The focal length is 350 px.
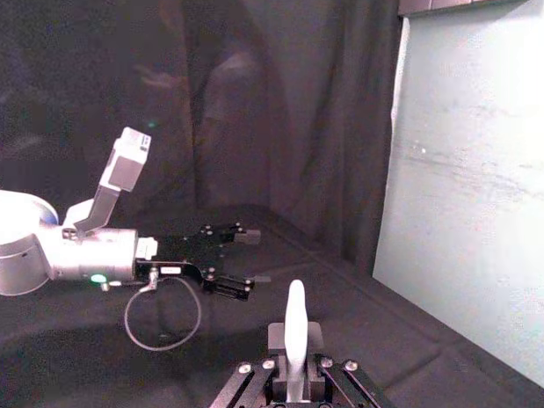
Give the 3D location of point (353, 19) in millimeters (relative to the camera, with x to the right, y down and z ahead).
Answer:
(191, -430, 802)

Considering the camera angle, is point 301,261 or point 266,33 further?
point 266,33

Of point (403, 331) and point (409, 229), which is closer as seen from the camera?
point (403, 331)

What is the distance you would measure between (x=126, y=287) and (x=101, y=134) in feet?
1.210

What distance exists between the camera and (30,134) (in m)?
0.690

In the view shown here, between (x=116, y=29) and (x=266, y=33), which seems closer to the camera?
(x=116, y=29)

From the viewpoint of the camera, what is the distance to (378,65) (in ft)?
2.725

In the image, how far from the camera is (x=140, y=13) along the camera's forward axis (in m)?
0.675

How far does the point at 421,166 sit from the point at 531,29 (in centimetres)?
33.1

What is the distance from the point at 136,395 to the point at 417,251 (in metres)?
0.732

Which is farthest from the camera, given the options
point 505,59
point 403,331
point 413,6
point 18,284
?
point 413,6

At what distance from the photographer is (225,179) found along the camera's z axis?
0.888 meters

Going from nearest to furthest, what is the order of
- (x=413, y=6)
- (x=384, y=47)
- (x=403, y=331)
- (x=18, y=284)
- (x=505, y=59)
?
(x=18, y=284) < (x=403, y=331) < (x=505, y=59) < (x=413, y=6) < (x=384, y=47)

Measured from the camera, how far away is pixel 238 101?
32.22 inches

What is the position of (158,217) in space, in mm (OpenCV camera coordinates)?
(-270, 33, 823)

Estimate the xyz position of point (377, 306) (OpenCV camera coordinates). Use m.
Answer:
(0.160, 0.156, 0.525)

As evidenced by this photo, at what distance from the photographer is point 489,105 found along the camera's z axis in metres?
0.688

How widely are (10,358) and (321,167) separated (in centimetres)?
73.2

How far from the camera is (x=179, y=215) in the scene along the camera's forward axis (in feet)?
2.764

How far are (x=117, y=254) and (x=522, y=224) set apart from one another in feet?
2.340

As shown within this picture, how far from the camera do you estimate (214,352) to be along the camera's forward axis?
42.3 centimetres

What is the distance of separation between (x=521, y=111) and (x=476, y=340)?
1.633 feet

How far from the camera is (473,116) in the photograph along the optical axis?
0.719 meters
